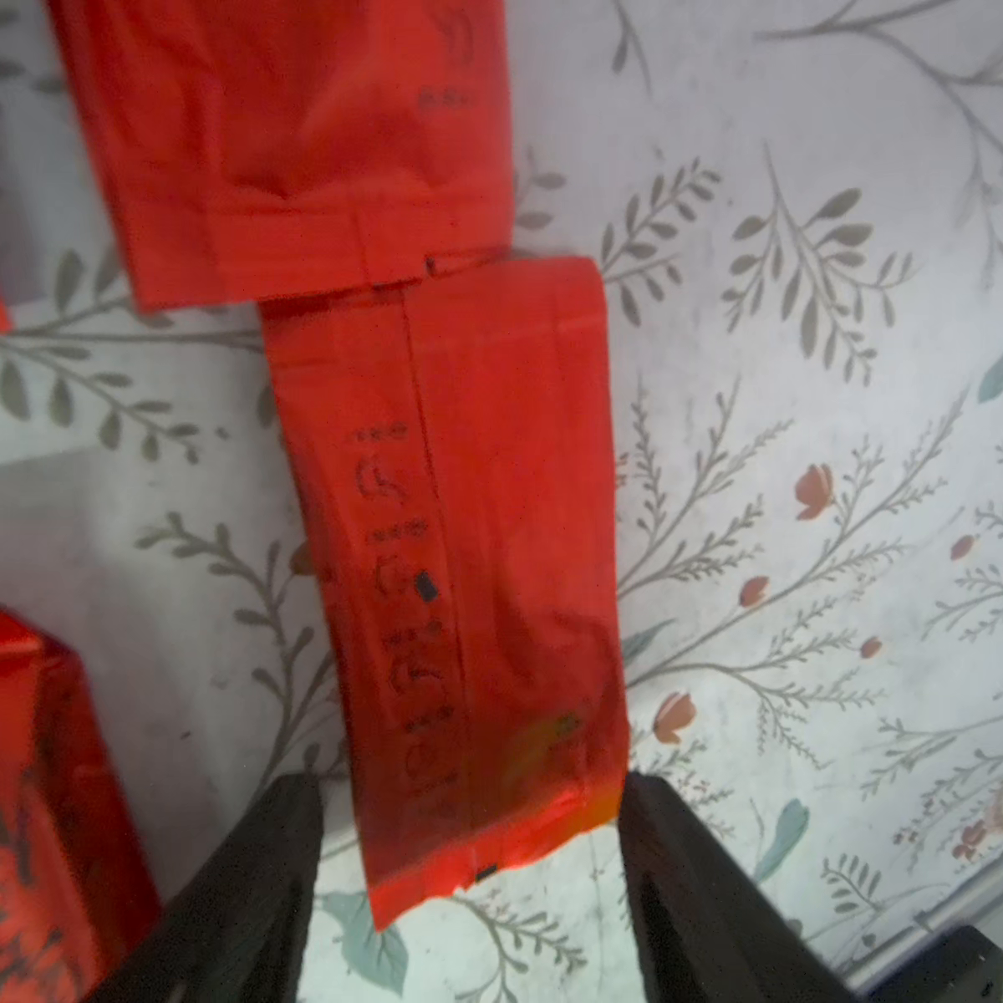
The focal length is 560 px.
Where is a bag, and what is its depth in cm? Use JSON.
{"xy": [444, 381], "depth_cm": 8.1}
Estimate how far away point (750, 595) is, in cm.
12.7
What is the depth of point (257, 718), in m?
0.09
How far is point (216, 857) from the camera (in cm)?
7.6
